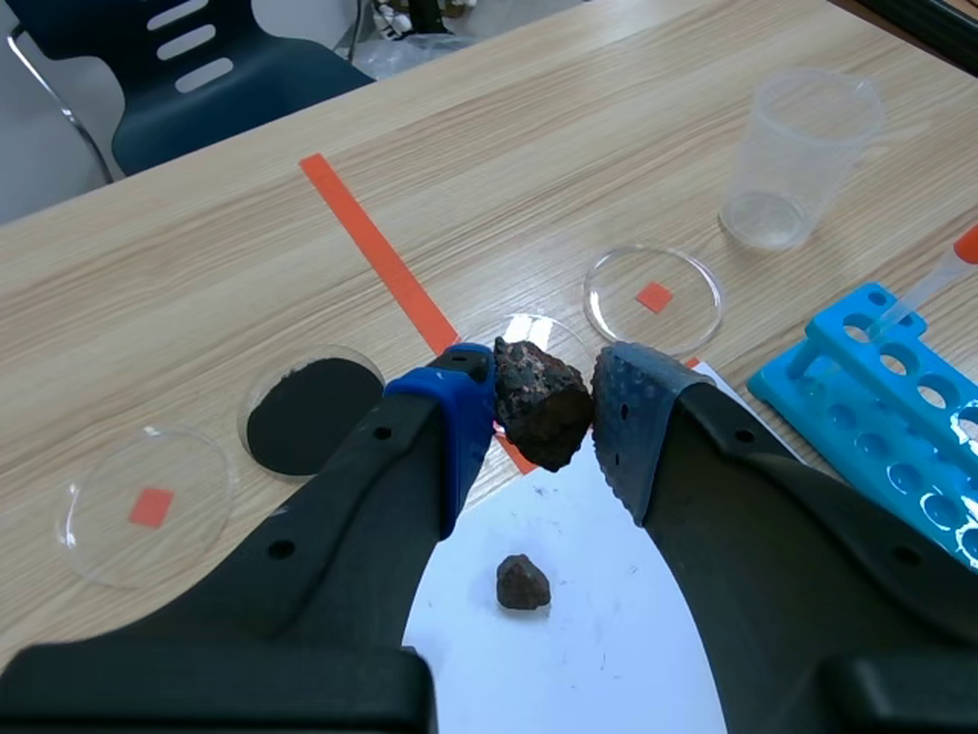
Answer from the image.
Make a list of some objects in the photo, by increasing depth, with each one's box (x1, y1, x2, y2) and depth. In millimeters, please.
plastic pipette: [868, 225, 978, 339]; 261 mm
white paper sheet: [405, 437, 726, 734]; 288 mm
blue test tube rack: [747, 283, 978, 572]; 326 mm
orange tape strip: [128, 488, 174, 529]; 329 mm
clear petri dish: [57, 427, 235, 587]; 329 mm
black powder dish: [240, 347, 384, 477]; 356 mm
clear petri dish: [460, 312, 596, 387]; 387 mm
orange tape strip: [300, 154, 535, 474]; 400 mm
clear petri dish: [584, 245, 724, 358]; 400 mm
clear plastic cup: [720, 69, 885, 251]; 401 mm
orange tape strip: [636, 281, 672, 313]; 403 mm
dark blue chair: [8, 0, 373, 182]; 1078 mm

